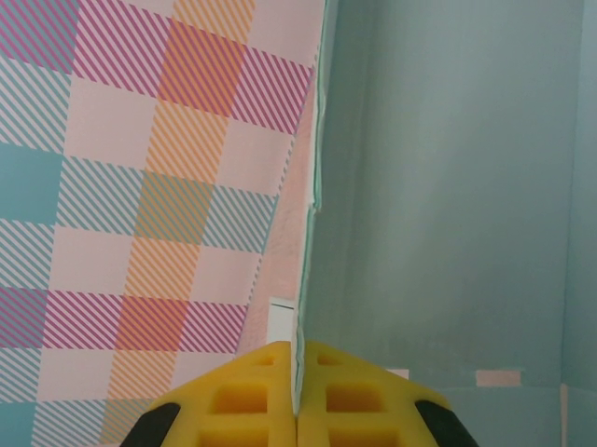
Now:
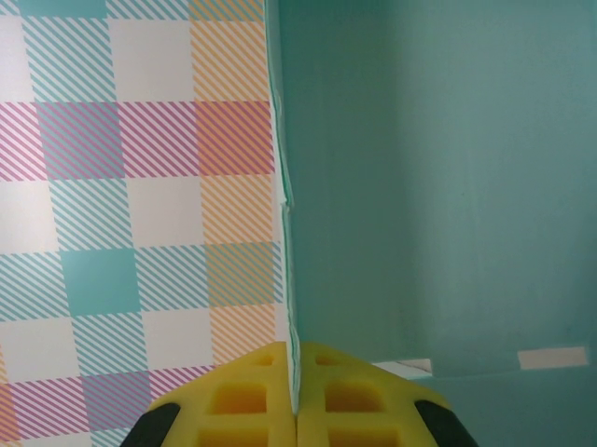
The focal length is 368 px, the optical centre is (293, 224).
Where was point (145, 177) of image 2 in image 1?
[96, 81]
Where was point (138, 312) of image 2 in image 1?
[52, 225]
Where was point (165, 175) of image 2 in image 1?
[119, 86]
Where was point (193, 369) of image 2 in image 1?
[101, 296]
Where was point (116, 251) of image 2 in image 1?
[40, 153]
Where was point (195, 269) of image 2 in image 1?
[128, 194]
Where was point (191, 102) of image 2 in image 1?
[167, 18]
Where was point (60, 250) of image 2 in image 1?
out of view
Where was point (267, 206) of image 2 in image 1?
[219, 150]
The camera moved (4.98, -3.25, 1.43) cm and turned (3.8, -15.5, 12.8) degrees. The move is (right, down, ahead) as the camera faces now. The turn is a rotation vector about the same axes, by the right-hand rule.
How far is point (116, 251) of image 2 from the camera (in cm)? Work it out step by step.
Same point in image 1: (40, 153)
Lens distortion: small
With the camera's turn undone = (40, 153) rotated by (-3.8, 15.5, -12.8) degrees = (161, 225)
Shift in x = 161 - 116 = 45 px
Pixels from centre = 161 - 293 = -132 px
Depth = (focal length * move right - pixels from centre * move ahead) / shift = (368 * 4.98 - (-132) * 1.43) / 45 = (1832.64 - (-188.76)) / 45 = 2021.4 / 45 = 44.9 cm
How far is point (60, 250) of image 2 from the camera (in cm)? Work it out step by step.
Same point in image 1: out of view, so can't triangulate
Depth by eye ≈ 44.6 cm
